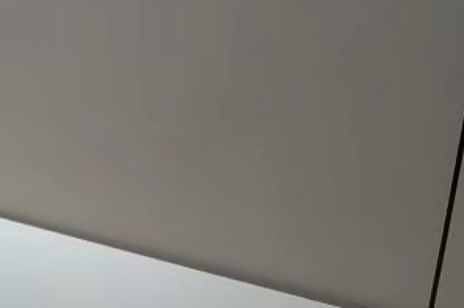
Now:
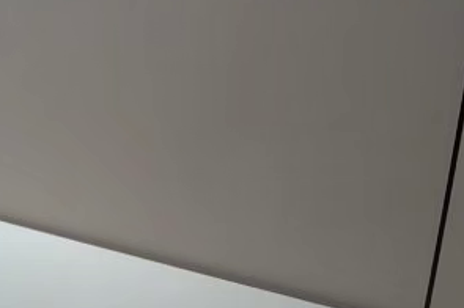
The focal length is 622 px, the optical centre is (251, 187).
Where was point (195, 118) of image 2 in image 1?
[199, 115]
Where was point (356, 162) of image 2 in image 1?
[360, 160]
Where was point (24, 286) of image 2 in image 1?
[27, 284]
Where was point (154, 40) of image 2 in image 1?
[158, 36]
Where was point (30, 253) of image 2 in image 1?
[33, 251]
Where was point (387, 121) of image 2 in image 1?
[392, 119]
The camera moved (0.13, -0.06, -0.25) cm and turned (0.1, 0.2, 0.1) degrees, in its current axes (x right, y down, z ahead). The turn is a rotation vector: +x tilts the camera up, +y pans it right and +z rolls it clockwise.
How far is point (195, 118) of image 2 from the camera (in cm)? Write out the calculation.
In image 1: (199, 115)
Lens distortion: small
Without the rotation = (199, 115) rotated by (-0.1, -0.2, -0.1) degrees = (197, 116)
Parallax in x = 197 - 195 = 2 px, too small to triangulate
Depth ≈ 53.8 cm
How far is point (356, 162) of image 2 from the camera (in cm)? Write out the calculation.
In image 1: (360, 160)
Lens distortion: small
Without the rotation = (360, 160) rotated by (-0.1, -0.2, -0.1) degrees = (358, 161)
Parallax in x = 358 - 356 = 2 px, too small to triangulate
Depth ≈ 49.6 cm
